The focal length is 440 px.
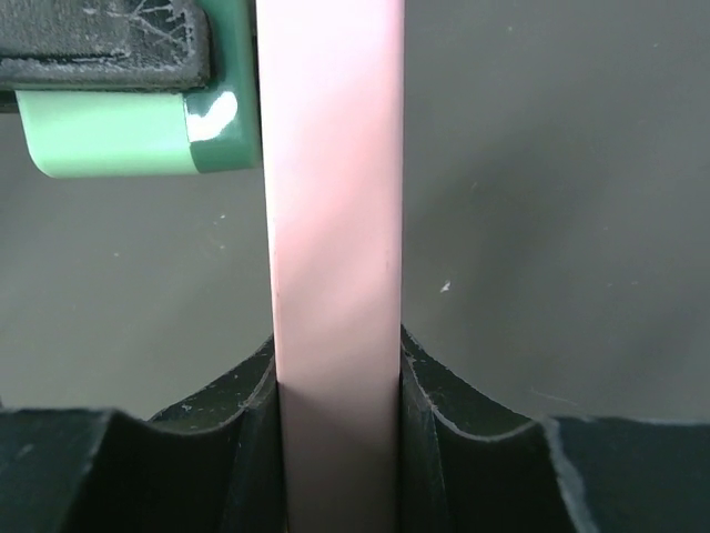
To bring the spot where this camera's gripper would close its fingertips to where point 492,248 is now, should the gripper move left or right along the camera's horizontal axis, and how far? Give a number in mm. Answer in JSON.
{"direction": "right", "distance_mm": 77}

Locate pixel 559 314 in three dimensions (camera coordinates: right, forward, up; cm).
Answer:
(10.2, 21.5, -2.2)

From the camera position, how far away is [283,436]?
0.326ft

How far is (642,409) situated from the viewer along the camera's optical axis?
196mm

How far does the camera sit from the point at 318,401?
95 mm

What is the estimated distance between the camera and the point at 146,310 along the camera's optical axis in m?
0.298

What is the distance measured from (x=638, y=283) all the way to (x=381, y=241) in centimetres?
17.6

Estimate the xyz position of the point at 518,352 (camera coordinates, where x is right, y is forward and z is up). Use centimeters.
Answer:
(8.2, 21.7, -4.1)

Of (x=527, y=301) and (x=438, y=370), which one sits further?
(x=527, y=301)

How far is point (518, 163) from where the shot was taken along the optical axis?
0.236 m

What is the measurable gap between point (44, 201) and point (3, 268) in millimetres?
65

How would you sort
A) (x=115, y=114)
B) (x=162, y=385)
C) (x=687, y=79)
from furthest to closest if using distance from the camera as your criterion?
(x=162, y=385) → (x=687, y=79) → (x=115, y=114)

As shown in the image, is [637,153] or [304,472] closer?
[304,472]

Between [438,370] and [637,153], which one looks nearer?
[438,370]

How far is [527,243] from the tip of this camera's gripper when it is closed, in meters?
0.126

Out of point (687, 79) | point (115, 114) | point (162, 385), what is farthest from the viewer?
point (162, 385)

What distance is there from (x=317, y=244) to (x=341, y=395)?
1.32 inches

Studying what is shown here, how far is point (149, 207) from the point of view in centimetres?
31.6

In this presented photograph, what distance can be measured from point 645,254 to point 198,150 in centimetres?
21.1

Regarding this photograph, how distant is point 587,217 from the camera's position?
22.0cm

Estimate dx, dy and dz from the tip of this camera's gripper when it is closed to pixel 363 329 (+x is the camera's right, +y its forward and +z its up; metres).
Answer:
(0.005, -0.057, 0.008)

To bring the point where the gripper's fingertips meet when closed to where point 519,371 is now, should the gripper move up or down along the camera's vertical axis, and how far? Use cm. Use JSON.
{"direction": "down", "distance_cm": 3.0}

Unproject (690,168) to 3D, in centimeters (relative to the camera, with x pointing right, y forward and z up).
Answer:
(16.3, 20.9, 5.0)

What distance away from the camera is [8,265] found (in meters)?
0.354

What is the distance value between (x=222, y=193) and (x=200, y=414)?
0.245 m

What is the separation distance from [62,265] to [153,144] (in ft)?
1.019

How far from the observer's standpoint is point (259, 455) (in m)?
0.078
